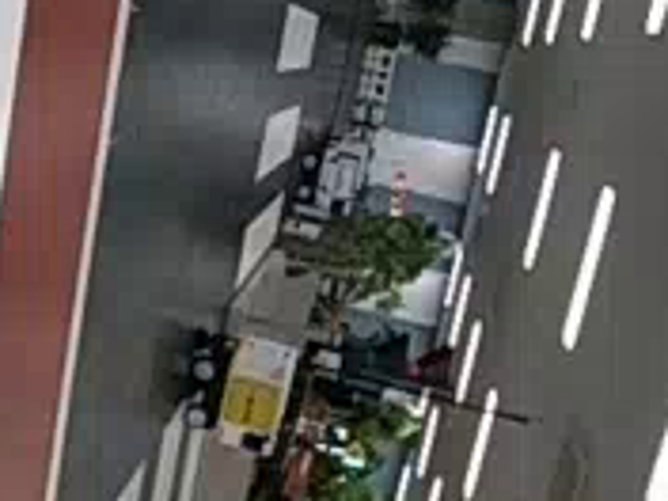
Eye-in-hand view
Checking: how far is the surface at (590, 468) from my camera right now? Looks like 5.45 metres.
Under 8 metres from the camera, the surface at (180, 343)? Write 1 for yes and 0 for no. 1
Could you estimate how far the surface at (32, 324) is from the camera? 2.94 metres from the camera.
Report the point-to-point distance between the surface at (305, 96) and the surface at (180, 343). Approximately 3.87 metres.
What is the depth value of the surface at (119, 313)? Close to 3.93 metres.
From the camera, how far is the surface at (278, 206)? 8.37 metres, roughly.
